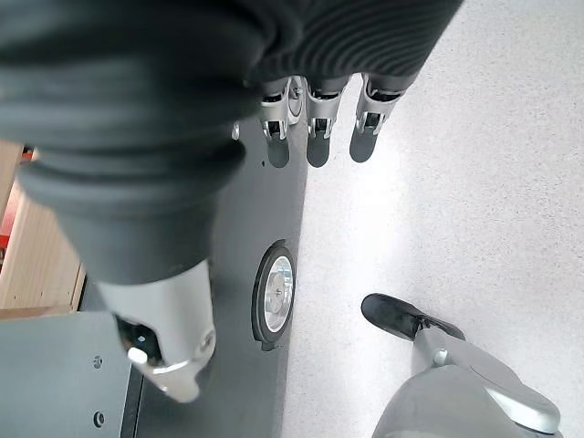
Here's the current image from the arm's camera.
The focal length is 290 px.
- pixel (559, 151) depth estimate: 0.531 m.
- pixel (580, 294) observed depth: 0.486 m.
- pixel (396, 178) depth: 0.619 m.
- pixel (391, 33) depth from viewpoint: 0.067 m.
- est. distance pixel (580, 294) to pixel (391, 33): 0.663 m.
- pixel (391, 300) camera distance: 0.573 m.
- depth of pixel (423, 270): 0.571 m.
